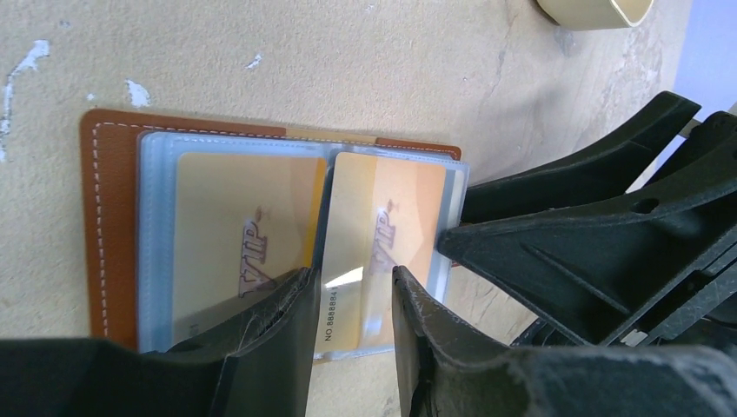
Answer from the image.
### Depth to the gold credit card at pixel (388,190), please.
0.159 meters

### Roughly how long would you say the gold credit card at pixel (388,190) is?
0.086 meters

